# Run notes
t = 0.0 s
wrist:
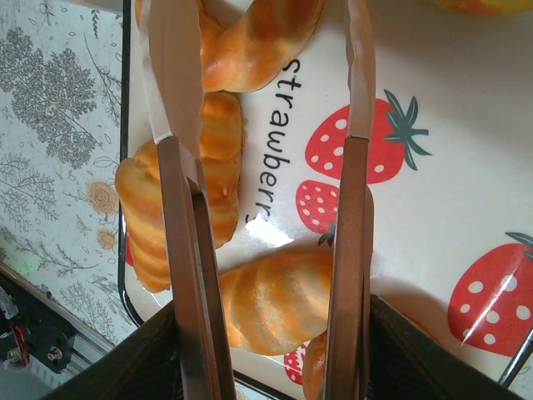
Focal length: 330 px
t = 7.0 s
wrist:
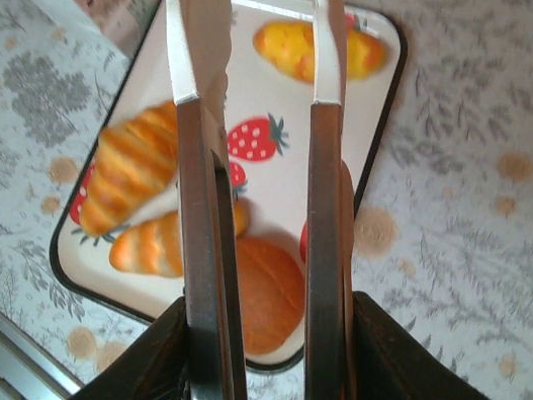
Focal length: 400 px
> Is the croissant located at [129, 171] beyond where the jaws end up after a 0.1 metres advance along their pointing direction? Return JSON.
{"value": true}
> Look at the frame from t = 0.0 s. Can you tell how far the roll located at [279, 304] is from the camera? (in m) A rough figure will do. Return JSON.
{"value_m": 0.19}
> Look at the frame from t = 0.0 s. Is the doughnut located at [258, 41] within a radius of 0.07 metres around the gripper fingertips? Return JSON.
{"value": false}
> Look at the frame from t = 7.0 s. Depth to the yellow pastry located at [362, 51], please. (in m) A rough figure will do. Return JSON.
{"value_m": 0.36}
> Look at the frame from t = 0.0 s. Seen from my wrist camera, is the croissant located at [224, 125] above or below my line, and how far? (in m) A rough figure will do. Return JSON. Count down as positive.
{"down_m": -0.03}
